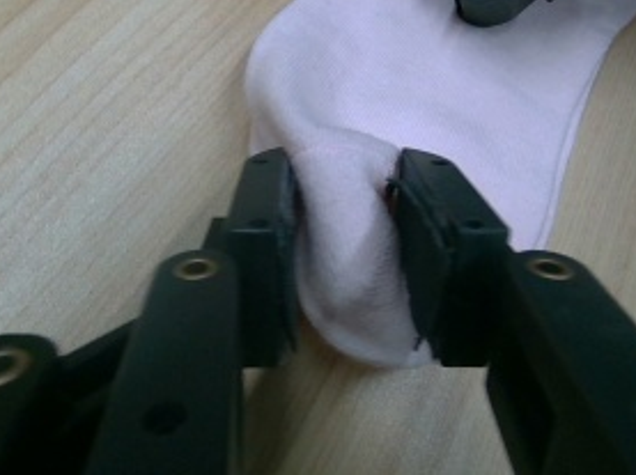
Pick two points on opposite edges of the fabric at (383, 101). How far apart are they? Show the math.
Actual size ≈ 8.4 cm
Edges: (256, 48), (561, 175)
Size in pixels = √((561 - 256)² + (175 - 48)²) = 330 px
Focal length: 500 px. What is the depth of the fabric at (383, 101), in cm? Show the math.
Depth = focal length · actual size / size in pixels = 500 · 8.4 / 330 = 12.7 cm
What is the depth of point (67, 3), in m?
0.12
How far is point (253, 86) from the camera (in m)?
0.11
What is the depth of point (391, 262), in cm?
8.9
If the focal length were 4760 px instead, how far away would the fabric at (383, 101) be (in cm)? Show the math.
Depth = focal length · actual size / size in pixels = 4760 · 8.4 / 330 = 121.2 cm
